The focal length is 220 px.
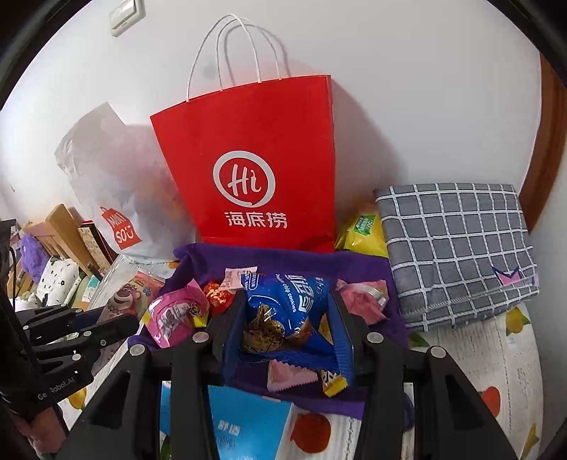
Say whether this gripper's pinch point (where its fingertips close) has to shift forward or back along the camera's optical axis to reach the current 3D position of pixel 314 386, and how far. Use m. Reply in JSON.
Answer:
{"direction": "forward", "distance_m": 0.064}

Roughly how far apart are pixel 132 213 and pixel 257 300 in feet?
1.014

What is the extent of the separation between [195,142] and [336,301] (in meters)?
0.242

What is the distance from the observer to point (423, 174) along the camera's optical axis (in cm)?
31.5

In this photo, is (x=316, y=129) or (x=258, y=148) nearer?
(x=316, y=129)

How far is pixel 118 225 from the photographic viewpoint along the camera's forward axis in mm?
318

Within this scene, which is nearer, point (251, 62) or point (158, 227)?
point (251, 62)

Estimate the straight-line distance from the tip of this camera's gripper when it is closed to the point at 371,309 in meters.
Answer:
0.136

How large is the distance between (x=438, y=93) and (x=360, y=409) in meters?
0.424

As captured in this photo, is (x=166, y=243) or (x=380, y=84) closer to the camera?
(x=380, y=84)

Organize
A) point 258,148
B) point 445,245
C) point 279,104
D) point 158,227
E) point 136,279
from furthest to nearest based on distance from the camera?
point 158,227 → point 445,245 → point 258,148 → point 279,104 → point 136,279

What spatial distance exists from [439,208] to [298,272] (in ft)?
0.835

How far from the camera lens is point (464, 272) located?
0.245 meters

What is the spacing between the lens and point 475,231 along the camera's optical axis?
26.8 cm

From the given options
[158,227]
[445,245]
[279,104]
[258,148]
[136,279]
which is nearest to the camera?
[136,279]

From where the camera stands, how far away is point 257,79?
25.5 cm

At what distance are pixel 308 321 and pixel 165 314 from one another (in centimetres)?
20.6

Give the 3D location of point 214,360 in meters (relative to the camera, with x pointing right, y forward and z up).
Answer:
(-0.027, 0.068, -0.044)

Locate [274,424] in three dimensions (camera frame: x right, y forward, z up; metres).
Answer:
(-0.012, 0.142, -0.162)

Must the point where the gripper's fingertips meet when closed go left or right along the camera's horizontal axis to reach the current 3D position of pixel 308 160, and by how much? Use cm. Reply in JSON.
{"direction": "right", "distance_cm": 2.2}

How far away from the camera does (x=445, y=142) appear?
266 millimetres

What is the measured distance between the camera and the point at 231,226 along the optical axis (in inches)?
12.97

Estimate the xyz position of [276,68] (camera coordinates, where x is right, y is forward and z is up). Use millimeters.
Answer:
(-16, 241, 247)

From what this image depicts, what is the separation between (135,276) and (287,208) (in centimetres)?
19.8

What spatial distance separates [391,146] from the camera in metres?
0.299

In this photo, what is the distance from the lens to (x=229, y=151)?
237 millimetres

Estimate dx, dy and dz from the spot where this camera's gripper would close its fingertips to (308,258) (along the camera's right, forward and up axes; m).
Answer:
(0.029, 0.191, 0.011)
